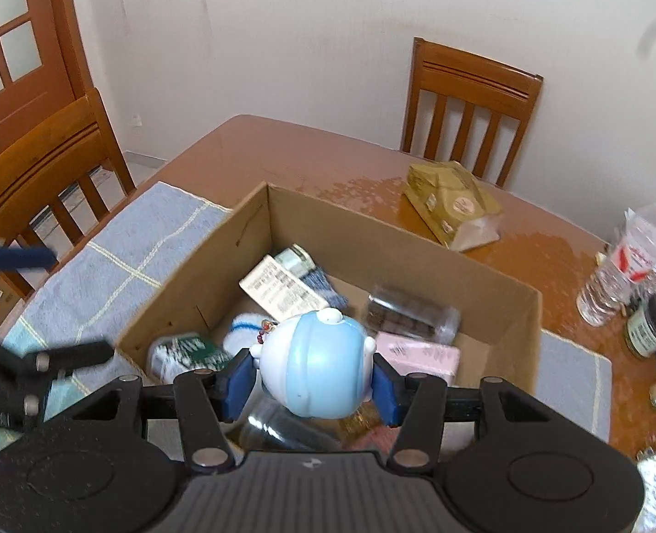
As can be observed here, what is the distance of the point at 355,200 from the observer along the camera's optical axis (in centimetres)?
47.9

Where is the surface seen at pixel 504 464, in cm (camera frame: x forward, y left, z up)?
(5.0, -3.4, -3.6)

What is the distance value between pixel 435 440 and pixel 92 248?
0.486 m

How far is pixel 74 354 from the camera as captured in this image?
13.4 centimetres

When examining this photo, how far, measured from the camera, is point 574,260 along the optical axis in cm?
43.8

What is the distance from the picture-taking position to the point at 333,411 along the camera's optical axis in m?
0.112

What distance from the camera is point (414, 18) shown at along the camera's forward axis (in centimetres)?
75.8

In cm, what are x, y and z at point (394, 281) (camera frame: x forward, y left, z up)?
(33.5, -6.6, -1.4)

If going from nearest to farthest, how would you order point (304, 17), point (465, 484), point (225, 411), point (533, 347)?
point (465, 484) < point (225, 411) < point (533, 347) < point (304, 17)

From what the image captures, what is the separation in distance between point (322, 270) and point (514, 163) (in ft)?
2.906

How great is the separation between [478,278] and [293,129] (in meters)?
0.464

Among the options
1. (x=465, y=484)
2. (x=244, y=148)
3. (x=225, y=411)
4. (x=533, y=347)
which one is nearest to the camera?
(x=465, y=484)

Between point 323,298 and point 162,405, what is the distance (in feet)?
0.769

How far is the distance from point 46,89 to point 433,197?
202.4cm

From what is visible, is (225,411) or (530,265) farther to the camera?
(530,265)

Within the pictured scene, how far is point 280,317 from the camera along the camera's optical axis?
283 mm

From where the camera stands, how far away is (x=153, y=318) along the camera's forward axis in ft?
0.777

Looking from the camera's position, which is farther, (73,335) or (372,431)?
(73,335)

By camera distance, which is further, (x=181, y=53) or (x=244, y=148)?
(x=181, y=53)

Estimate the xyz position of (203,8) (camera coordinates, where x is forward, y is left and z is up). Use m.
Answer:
(0.937, 0.442, 0.966)

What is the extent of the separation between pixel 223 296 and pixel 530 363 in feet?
0.926

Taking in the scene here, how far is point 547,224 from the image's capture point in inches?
19.05

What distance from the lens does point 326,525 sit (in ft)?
0.128
